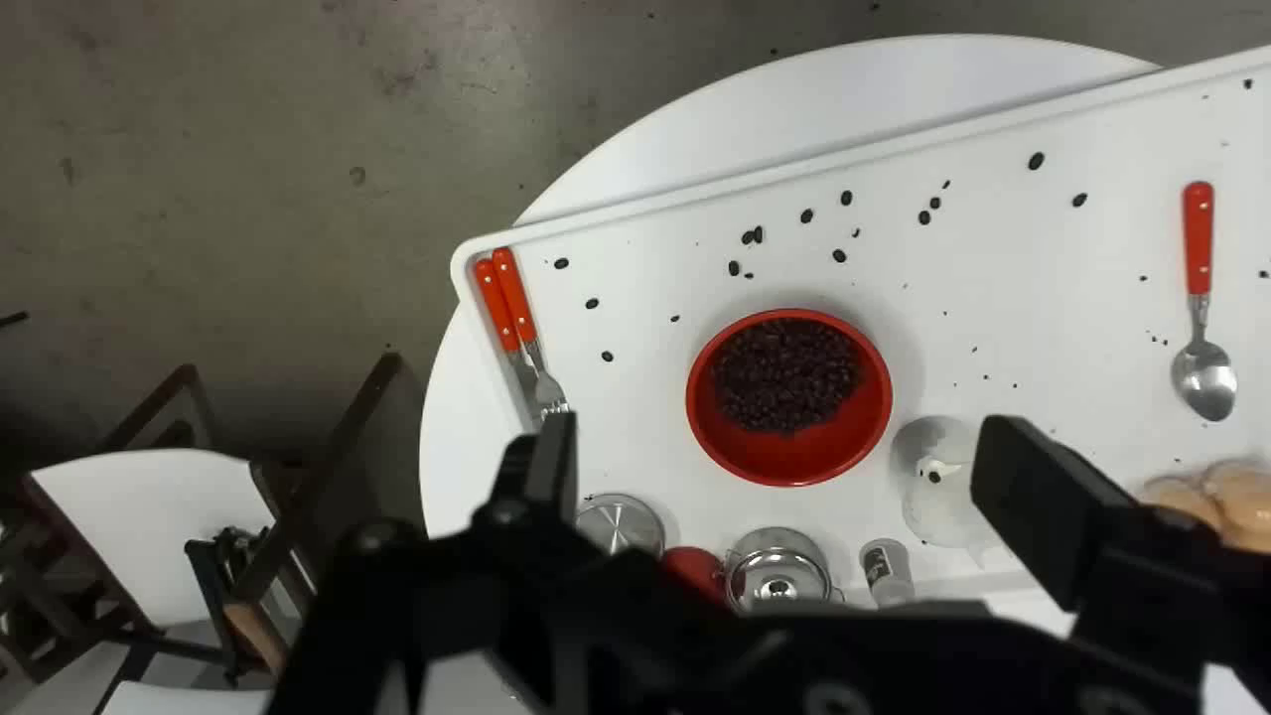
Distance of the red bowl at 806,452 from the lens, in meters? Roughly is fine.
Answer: 0.65 m
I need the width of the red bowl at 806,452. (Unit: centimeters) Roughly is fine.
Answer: 17 cm
